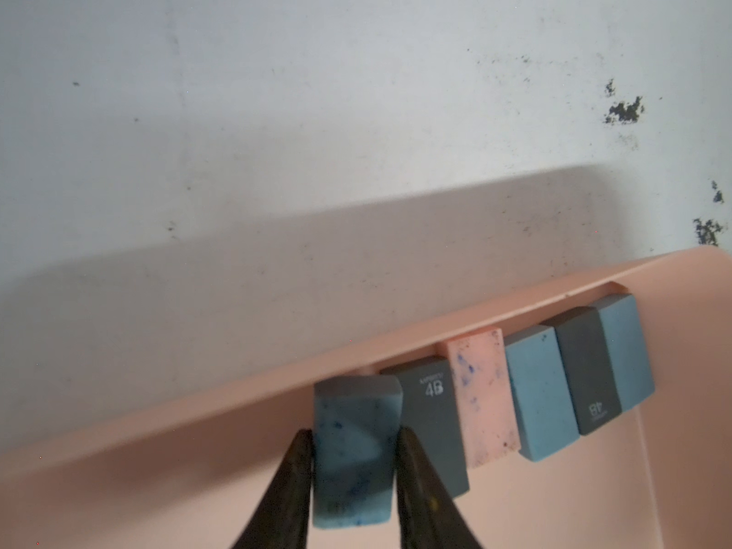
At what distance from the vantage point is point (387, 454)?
0.296 feet

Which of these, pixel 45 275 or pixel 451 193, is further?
pixel 451 193

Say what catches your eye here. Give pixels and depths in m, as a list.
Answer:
- storage box [201,499]: 0.095 m
- speckled blue eraser [349,408]: 0.086 m

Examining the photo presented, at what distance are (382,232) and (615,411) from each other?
12.4cm

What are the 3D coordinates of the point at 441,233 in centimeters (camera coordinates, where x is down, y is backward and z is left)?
(-1.6, -12.5, -3.0)

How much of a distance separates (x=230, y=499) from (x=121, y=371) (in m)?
0.050

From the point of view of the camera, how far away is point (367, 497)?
9.2cm

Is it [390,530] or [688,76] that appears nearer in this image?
[390,530]

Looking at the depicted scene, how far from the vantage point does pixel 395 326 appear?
117mm

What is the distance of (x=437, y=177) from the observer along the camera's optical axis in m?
0.126

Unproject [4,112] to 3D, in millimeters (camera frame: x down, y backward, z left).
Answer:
(-43, -83, 103)

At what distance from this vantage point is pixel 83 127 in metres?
0.089

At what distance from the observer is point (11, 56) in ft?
0.273

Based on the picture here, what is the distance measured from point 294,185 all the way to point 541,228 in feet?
0.362

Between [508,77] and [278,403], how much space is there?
0.158m

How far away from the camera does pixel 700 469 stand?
0.143 m

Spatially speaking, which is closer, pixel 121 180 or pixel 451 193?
pixel 121 180

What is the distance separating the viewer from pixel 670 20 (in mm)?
173
